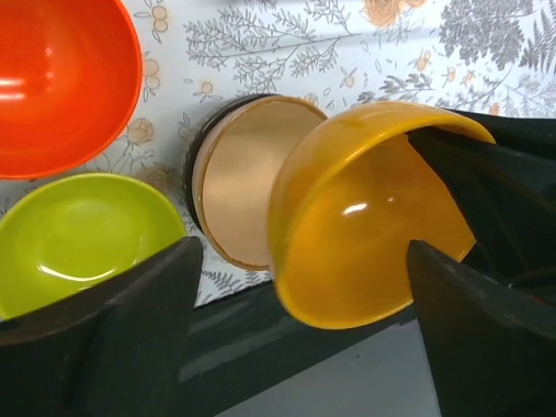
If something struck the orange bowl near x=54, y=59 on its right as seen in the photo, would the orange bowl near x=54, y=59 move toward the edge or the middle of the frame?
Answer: the edge
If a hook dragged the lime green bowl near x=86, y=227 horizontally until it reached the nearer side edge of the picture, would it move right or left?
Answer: left
